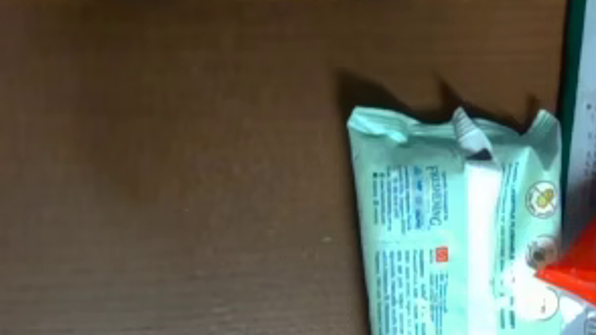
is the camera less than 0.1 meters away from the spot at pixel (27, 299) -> No
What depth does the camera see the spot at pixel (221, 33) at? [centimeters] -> 23.2 centimeters
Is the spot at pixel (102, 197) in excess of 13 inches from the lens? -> No
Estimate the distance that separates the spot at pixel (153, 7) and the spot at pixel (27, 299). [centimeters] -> 10.3 centimeters
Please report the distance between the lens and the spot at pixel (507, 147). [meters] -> 0.224 meters
